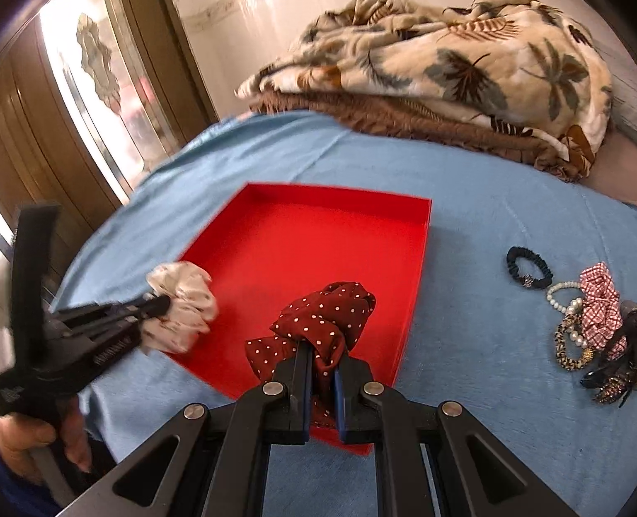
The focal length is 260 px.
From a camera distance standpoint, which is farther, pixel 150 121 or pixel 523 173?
pixel 150 121

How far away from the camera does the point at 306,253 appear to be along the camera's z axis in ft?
0.85

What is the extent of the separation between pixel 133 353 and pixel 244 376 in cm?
14.4

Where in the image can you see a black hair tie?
(527, 268)

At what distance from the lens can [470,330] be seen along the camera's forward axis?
6.95 inches

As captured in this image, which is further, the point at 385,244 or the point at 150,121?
the point at 150,121

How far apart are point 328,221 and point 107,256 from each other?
1.352 feet

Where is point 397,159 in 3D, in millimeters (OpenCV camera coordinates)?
(127, -161, 375)

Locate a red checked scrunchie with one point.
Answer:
(600, 305)

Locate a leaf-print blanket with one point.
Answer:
[438,65]

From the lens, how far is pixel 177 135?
2.915 ft

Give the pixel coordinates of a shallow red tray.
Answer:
(417, 251)

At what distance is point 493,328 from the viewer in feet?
0.56

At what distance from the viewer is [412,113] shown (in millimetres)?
402

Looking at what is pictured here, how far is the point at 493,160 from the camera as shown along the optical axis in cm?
34.3

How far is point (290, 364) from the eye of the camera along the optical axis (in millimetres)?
92

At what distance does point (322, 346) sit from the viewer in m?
0.10

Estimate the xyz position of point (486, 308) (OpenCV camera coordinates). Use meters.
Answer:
(0.148, 0.042, 0.185)

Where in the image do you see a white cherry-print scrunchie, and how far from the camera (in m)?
(183, 313), 0.188 m

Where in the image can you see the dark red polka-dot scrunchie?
(322, 321)

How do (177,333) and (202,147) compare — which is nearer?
(177,333)

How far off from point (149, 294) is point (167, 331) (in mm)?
44

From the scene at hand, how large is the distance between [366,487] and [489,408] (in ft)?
0.34
